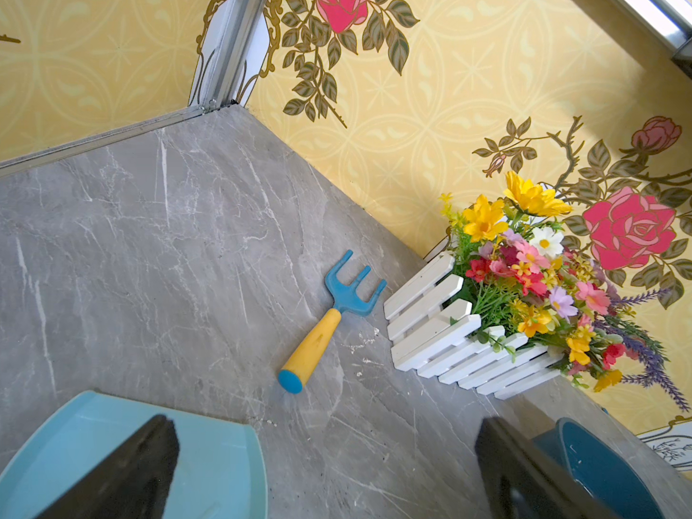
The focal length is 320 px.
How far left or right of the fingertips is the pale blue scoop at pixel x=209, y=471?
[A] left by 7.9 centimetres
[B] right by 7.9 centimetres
[A] left by 7.9 centimetres
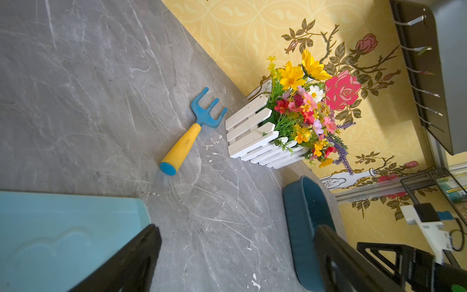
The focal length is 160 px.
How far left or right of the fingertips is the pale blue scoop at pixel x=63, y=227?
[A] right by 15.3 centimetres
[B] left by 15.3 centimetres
[B] left by 15.3 centimetres
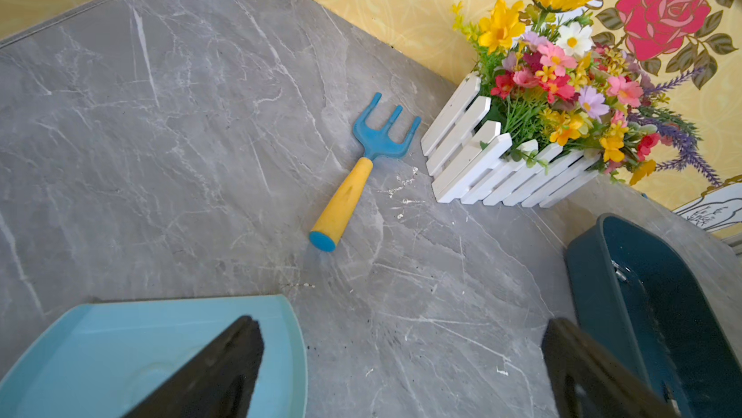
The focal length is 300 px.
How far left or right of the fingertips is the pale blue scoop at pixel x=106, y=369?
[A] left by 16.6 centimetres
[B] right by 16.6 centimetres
[A] left by 16.6 centimetres
